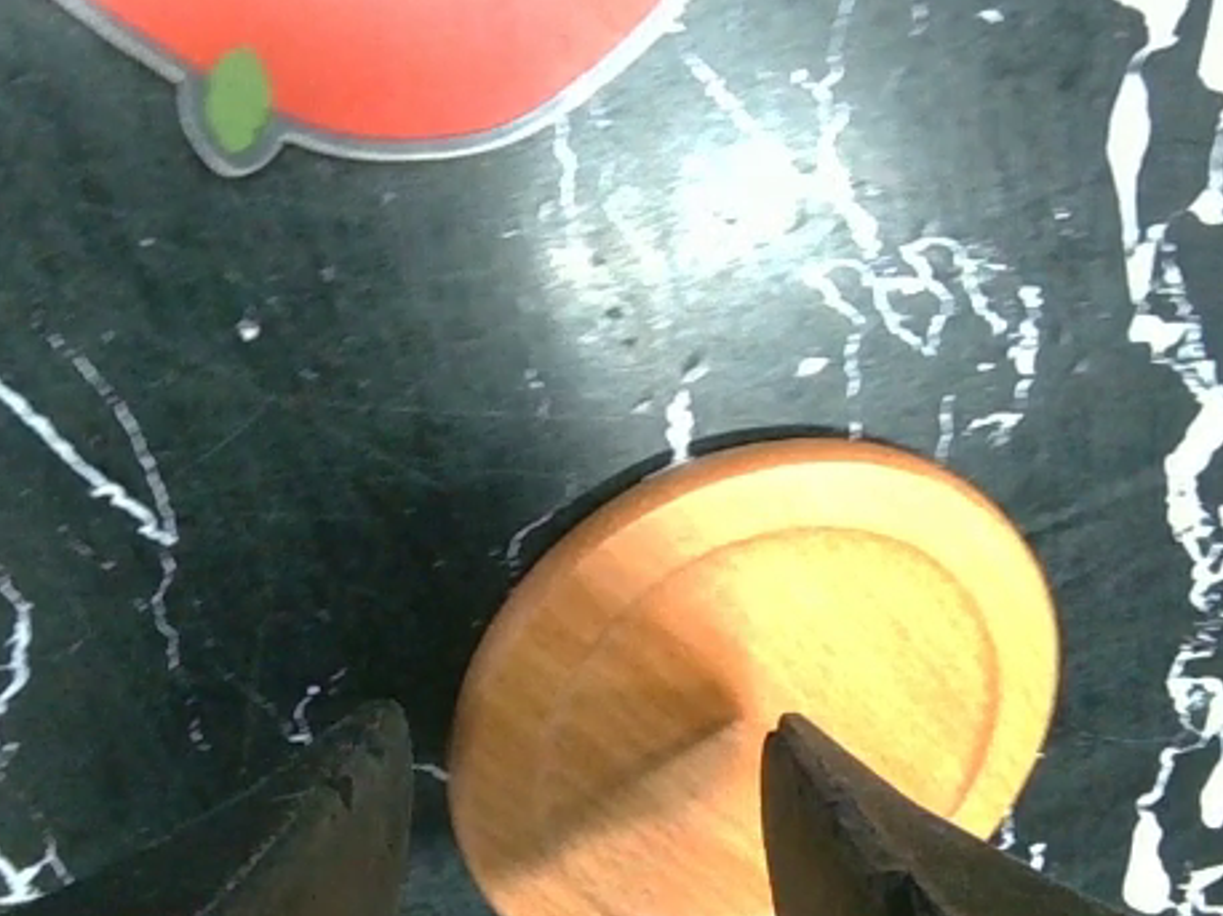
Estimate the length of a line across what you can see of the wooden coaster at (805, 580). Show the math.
Physical size ≈ 8.8 cm
Edges: (482, 883), (1009, 525)
Apparent size = sqrt((1009 - 482)^2 + (883 - 525)^2) = 637 px
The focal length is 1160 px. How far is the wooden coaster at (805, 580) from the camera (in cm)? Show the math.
Distance from the camera = focal length * physical size / apparent size = 1160 * 8.8 / 637 = 16.0 cm
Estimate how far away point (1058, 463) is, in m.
0.163
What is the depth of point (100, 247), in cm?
11.8
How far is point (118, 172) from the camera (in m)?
0.116
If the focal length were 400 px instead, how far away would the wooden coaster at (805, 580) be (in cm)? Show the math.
Distance from the camera = focal length * physical size / apparent size = 400 * 8.8 / 637 = 5.5 cm
